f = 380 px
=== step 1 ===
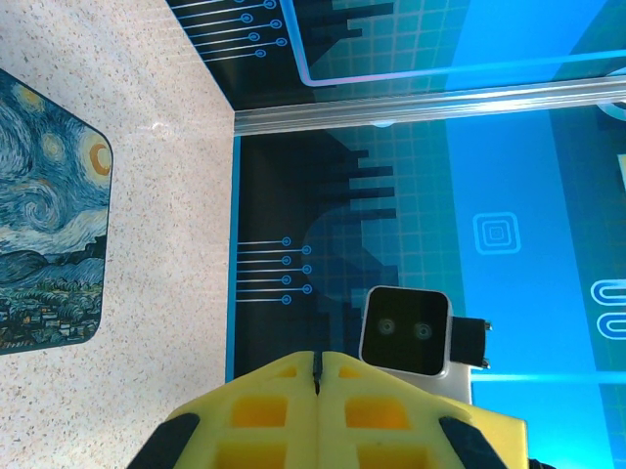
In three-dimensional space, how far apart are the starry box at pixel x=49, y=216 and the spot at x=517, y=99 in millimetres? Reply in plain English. It's about 771 mm.
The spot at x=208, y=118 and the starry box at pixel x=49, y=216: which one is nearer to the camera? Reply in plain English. The starry box at pixel x=49, y=216 is nearer.
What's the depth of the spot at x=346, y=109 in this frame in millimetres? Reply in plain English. Roughly 756 mm.
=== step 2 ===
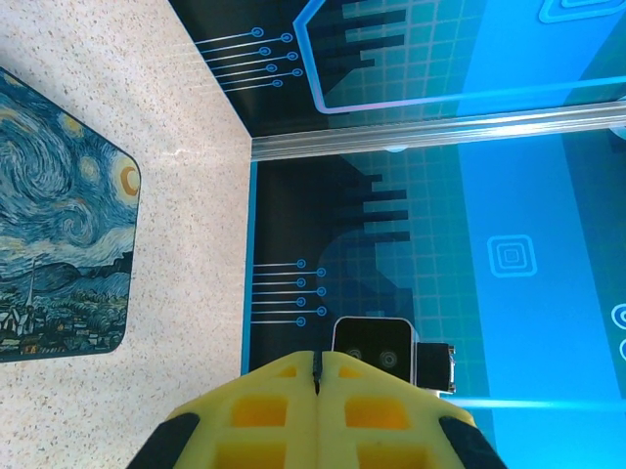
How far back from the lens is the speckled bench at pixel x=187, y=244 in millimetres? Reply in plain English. About 482 mm from the camera.
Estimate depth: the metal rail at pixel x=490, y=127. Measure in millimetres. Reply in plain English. It's roughly 736 mm from the lens.
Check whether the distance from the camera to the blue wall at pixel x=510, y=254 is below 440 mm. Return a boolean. False
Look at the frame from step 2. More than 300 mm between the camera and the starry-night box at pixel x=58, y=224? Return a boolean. False
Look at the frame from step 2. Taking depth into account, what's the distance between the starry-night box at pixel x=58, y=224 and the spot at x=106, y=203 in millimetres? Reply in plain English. Best guess: 38 mm.
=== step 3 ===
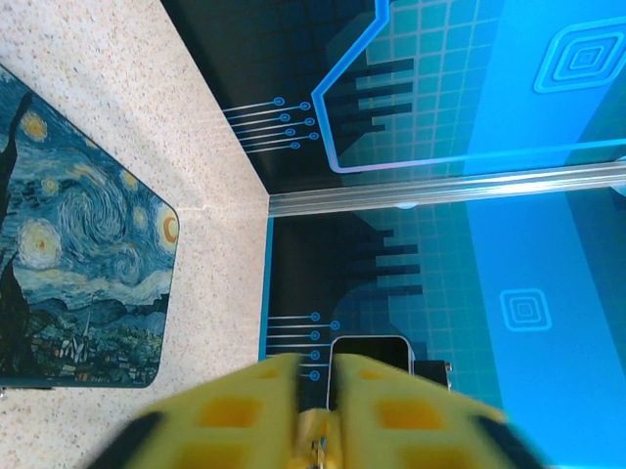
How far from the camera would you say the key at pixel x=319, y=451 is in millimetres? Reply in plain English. Roughly 94 mm from the viewpoint.
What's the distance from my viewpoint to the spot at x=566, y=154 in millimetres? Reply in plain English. About 722 mm from the camera.
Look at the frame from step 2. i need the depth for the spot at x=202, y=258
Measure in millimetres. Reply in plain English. 523 mm.
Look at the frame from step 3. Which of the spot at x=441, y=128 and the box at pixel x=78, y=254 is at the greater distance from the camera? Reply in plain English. The spot at x=441, y=128 is the more distant one.
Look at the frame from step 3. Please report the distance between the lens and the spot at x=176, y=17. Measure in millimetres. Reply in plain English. About 477 mm.
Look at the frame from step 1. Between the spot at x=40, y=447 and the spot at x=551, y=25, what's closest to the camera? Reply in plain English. It looks like the spot at x=40, y=447 is nearer.
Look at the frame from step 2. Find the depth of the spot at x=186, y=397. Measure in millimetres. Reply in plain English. 456 mm or so.
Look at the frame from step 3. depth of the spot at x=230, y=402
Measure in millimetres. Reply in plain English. 70 mm or so.
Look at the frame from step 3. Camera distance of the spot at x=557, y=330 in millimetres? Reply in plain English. 654 mm.
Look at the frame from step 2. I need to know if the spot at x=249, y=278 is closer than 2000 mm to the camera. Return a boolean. True
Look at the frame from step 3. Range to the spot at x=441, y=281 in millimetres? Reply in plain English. Estimated at 733 mm.
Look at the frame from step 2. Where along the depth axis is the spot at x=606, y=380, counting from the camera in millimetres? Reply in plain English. That's 594 mm.
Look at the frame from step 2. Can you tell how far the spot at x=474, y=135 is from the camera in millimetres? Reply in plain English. It's about 744 mm away.
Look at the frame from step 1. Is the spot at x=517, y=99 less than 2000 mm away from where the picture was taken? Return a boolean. True
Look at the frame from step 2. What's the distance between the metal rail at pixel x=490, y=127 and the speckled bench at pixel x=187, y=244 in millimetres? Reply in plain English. It comes to 606 mm.
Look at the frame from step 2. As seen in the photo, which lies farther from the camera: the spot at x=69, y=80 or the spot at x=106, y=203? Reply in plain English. The spot at x=69, y=80 is the farther one.
